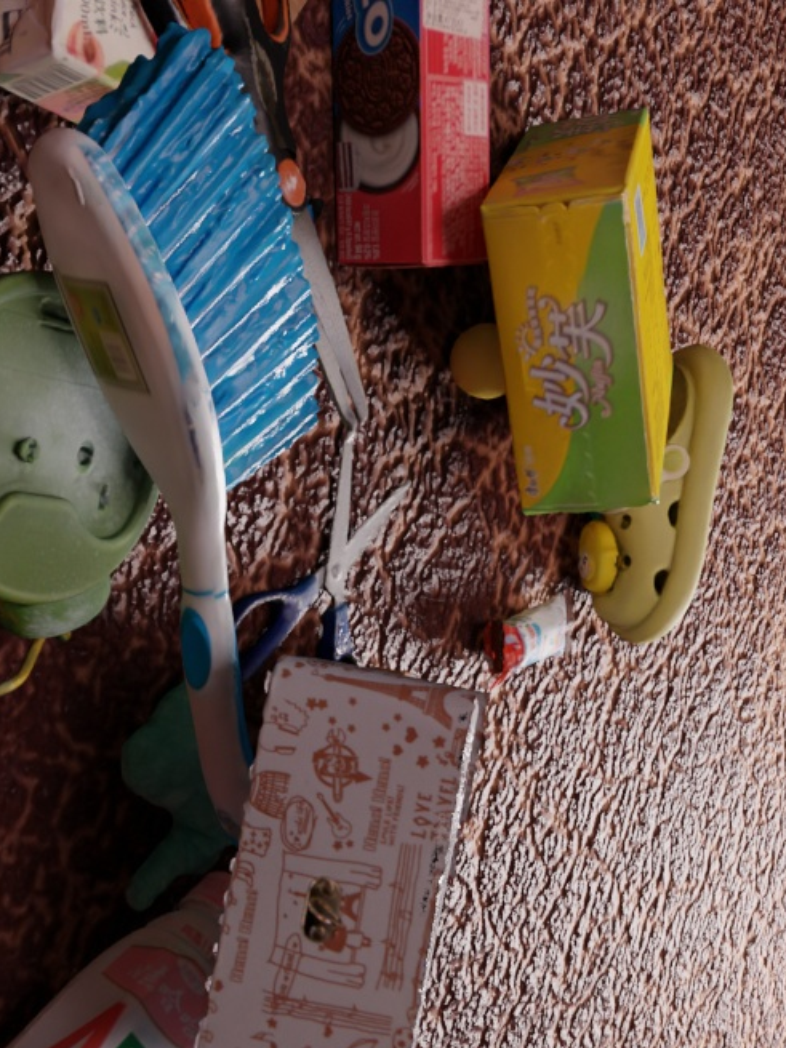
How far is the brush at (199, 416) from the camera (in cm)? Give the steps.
Edges: (38, 140), (242, 823)
Physical span across the view ≈ 26.5 cm
Apparent span = √((242 − 38)² + (823 − 140)²) = 713 px
Focal length ≈ 1470 px
Depth = focal length × physical span ÷ apparent span = 1470 × 26.5 ÷ 713 = 54.6 cm
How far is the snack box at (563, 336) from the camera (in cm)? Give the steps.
Edges: (563, 120), (602, 512)
Physical span across the view ≈ 20.5 cm
Apparent span = √((602 − 563)² + (512 − 120)²) = 394 px
Depth = focal length × physical span ÷ apparent span = 1470 × 20.5 ÷ 394 = 76.5 cm
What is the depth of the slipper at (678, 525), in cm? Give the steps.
Edges: (689, 345), (623, 640)
Physical span across the view ≈ 18.9 cm
Apparent span = √((689 − 623)² + (640 − 345)²) = 302 px
Depth = focal length × physical span ÷ apparent span = 1470 × 18.9 ÷ 302 = 92.0 cm
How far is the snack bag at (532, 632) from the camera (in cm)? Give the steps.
Edges: (488, 656), (569, 620)
Physical span across the view ≈ 5.3 cm
Apparent span = √((569 − 488)² + (656 − 620)²) = 89 px
Depth = focal length × physical span ÷ apparent span = 1470 × 5.3 ÷ 89 = 87.5 cm
